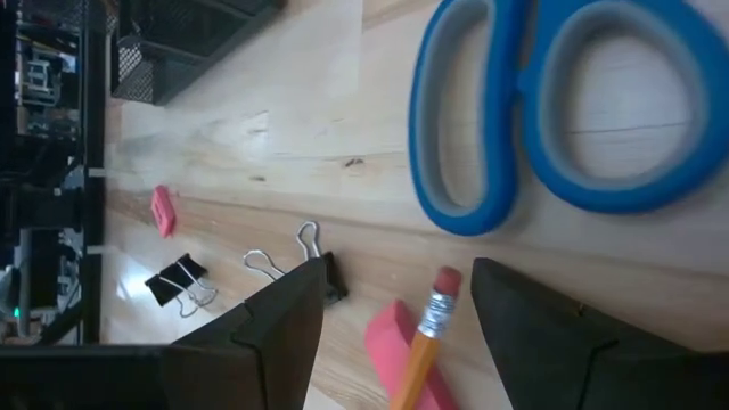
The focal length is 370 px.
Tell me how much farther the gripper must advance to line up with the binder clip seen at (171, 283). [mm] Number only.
110
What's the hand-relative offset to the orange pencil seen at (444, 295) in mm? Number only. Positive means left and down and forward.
(-11, +2, -10)
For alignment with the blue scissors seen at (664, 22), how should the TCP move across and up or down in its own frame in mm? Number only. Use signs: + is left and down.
(-48, -64)
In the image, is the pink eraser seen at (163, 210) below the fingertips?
no
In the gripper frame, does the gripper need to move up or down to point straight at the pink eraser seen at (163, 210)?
down
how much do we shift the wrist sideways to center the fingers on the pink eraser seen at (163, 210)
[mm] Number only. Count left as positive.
+179
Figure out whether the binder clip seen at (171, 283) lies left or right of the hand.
left
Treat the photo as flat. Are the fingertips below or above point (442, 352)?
above
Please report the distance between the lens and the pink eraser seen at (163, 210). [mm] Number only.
305
